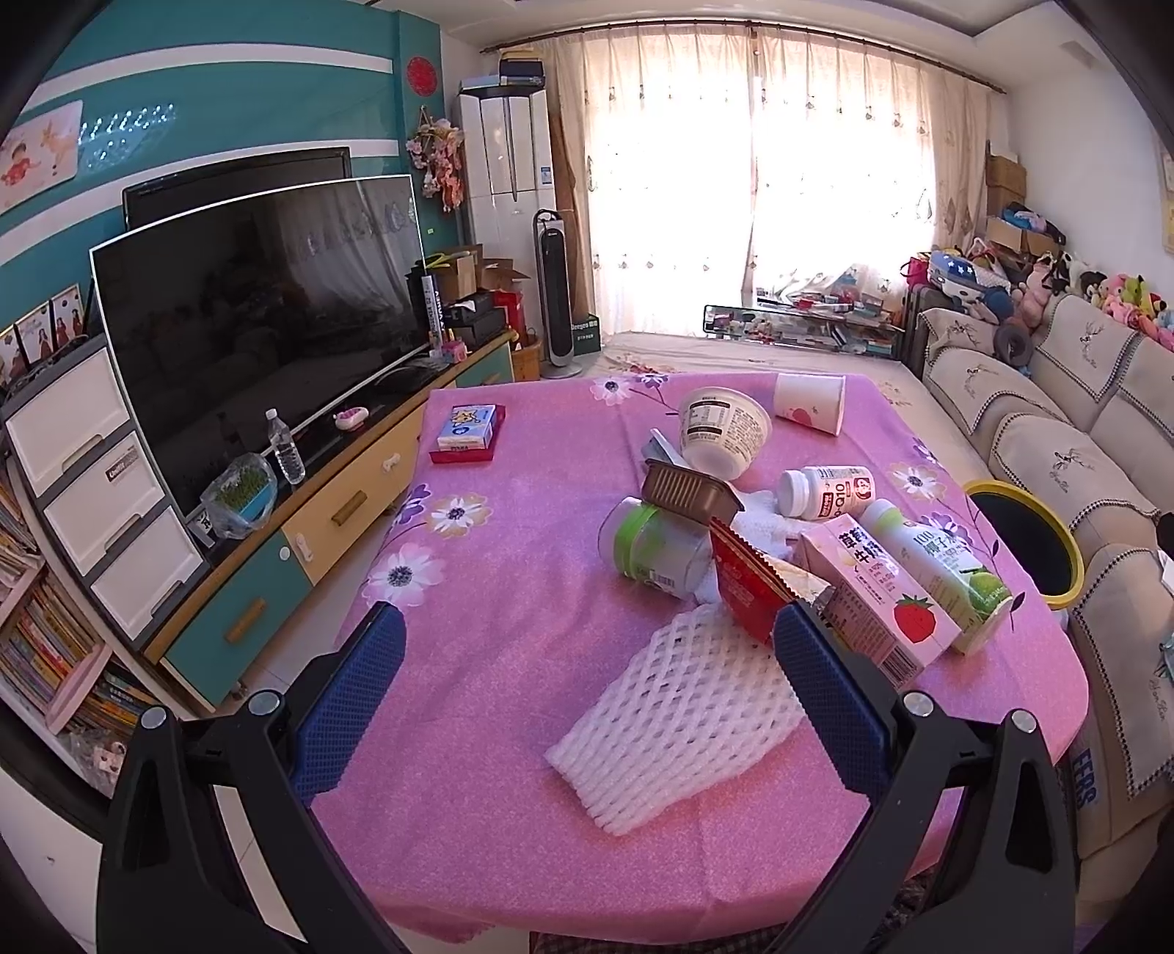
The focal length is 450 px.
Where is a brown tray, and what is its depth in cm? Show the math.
Position in the image: (690, 496)
Opposite edges: (683, 517), (699, 473)
Span in the image = √((699 − 683)² + (517 − 473)²) = 47 px
True span ≈ 3.3 cm
Depth = focal length × true span / span in the image = 450 × 3.3 / 47 = 31.6 cm
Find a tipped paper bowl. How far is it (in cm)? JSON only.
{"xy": [723, 433], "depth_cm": 37.6}
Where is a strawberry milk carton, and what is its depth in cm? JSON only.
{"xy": [874, 602], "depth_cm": 21.7}
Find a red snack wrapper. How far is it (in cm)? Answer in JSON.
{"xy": [740, 587], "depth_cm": 21.5}
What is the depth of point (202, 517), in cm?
94.4
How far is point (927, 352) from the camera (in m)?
1.799
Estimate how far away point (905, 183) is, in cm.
179.1
